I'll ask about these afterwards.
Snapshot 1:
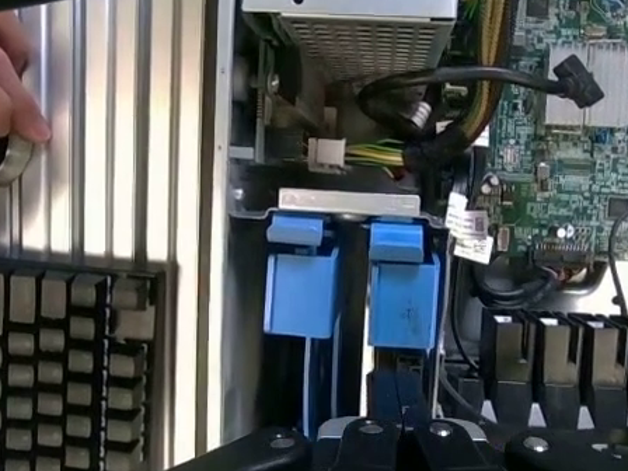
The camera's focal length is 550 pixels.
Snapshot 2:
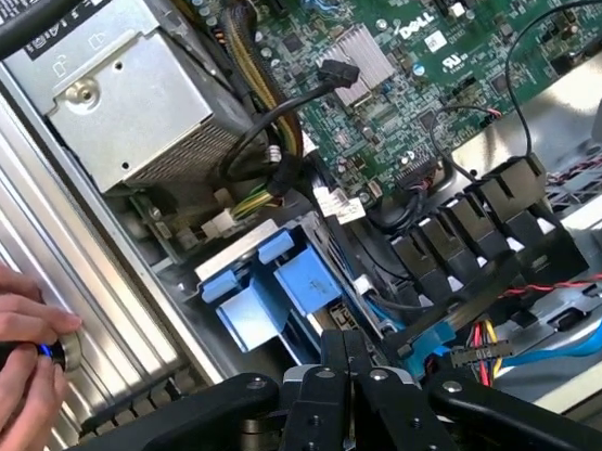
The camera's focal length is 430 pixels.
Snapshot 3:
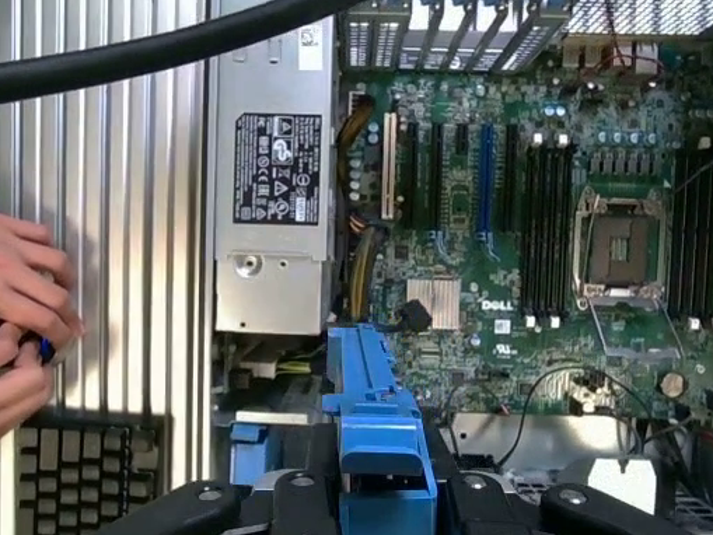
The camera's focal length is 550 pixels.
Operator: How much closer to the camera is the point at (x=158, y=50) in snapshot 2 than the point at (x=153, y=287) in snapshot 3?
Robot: 12.2 in
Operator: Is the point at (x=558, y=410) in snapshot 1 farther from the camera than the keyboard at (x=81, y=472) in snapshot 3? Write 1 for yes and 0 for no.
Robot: 0
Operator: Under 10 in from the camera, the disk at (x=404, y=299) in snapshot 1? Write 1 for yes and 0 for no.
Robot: 1
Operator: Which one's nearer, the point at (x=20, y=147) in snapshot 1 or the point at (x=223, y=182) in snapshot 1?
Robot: the point at (x=223, y=182) in snapshot 1
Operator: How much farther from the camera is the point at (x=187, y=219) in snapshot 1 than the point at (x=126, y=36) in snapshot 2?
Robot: 6.3 in
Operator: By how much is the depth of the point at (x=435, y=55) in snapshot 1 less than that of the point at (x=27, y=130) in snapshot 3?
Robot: 11.4 in
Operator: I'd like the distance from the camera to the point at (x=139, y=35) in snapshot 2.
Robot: 7.2 in
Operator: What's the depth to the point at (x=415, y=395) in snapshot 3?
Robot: 18.8 in
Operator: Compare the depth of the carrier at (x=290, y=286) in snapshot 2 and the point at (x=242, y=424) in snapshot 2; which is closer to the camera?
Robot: the point at (x=242, y=424) in snapshot 2
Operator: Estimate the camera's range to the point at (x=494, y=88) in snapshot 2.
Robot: 12.5 in
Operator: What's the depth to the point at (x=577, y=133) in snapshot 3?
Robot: 18.7 in
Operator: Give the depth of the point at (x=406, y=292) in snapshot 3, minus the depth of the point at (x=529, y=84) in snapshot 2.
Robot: 6.0 in
